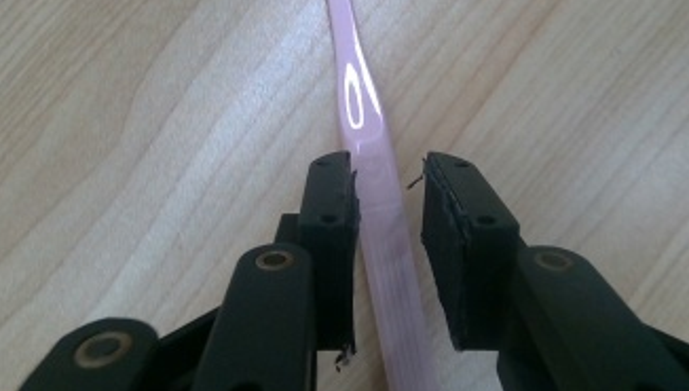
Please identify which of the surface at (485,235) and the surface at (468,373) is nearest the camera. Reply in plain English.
Looking at the surface at (485,235) and the surface at (468,373), the camera sits closer to the surface at (485,235).
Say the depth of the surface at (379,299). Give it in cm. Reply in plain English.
The surface at (379,299) sits 10.8 cm from the camera.
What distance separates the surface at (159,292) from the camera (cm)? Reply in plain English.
The depth of the surface at (159,292) is 12.4 cm.
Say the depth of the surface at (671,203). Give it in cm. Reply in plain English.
The picture puts the surface at (671,203) at a depth of 12.6 cm.
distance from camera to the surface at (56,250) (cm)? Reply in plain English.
In this image, the depth of the surface at (56,250) is roughly 12.3 cm.
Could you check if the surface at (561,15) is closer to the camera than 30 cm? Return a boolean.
True
